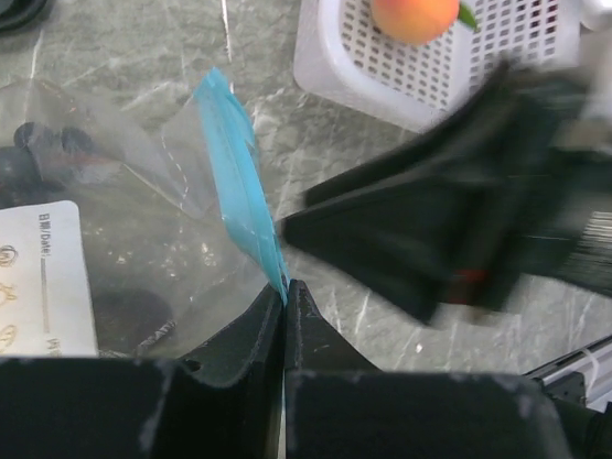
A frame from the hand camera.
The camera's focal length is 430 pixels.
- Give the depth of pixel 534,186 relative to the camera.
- ~14.1 centimeters.
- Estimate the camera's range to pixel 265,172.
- ~33.9 centimeters.
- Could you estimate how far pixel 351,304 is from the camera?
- ~37.9 centimeters.
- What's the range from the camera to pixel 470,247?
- ~16.0 centimeters.
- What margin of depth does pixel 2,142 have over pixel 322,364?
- ~16.7 centimeters.
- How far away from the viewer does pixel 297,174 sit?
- ~35.4 centimeters.
